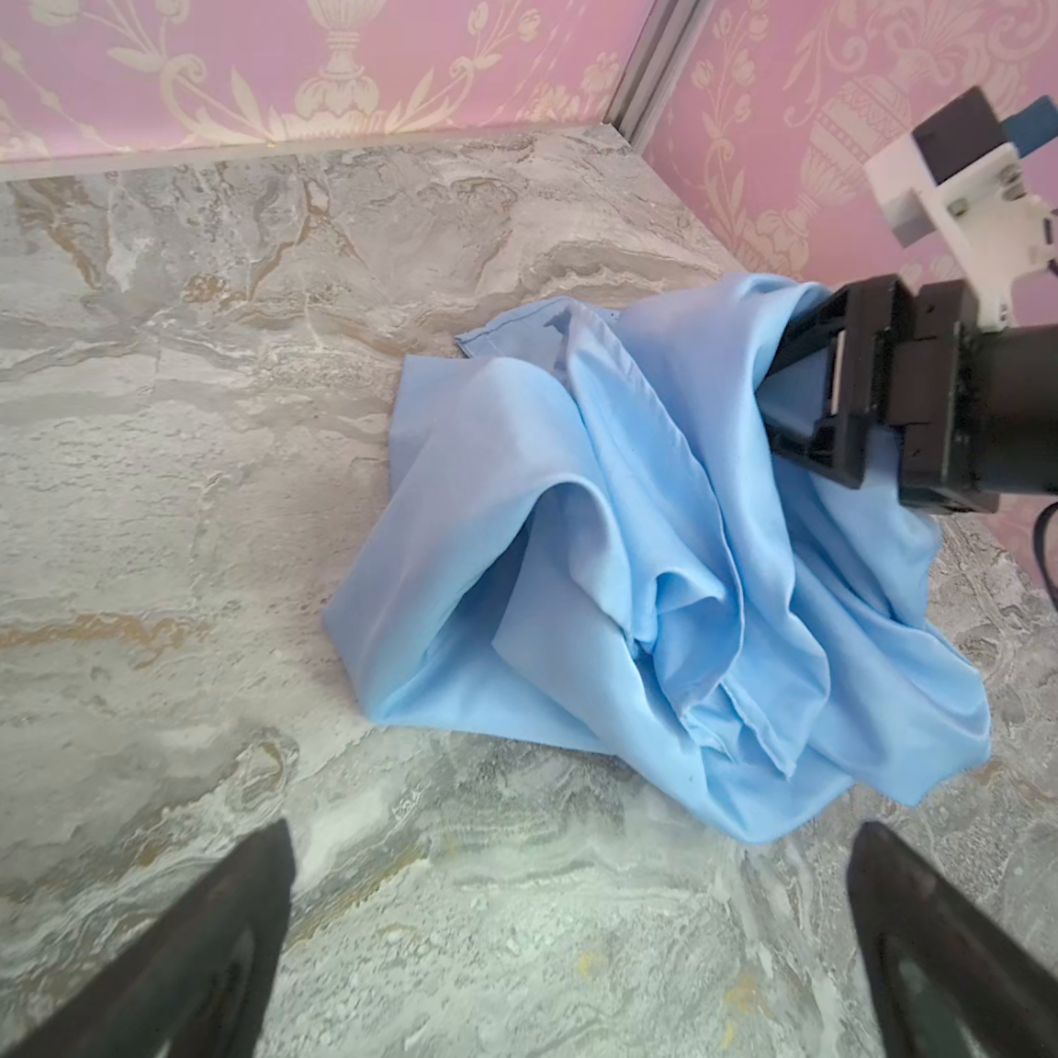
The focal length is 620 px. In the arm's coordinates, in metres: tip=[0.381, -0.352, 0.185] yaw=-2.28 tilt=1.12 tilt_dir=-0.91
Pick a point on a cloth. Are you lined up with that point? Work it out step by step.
Cloth: pixel (649, 557)
Spot straight below the gripper: (380, 930)
Error right in the picture ≈ 0.056 m
Error up in the picture ≈ 0.094 m
Picture right, in the arm's axes = (cos(yaw), sin(yaw)) = (cos(-2.28), sin(-2.28)) = (-0.651, -0.759)
Picture up, in the arm's axes = (-sin(yaw), cos(yaw)) = (0.759, -0.651)
Move = error right · picture right + error up · picture up = 0.056 · (-0.651, -0.759) + 0.094 · (0.759, -0.651) = (0.035, -0.104) m
Target = tip + move = (0.381, -0.352) + (0.035, -0.104) = (0.416, -0.456) m
Distance to move = √(0.035² + (-0.104)²) = 0.110 m
Lined up (within 0.02 m)? 0.110 ≥ 0.02, so no
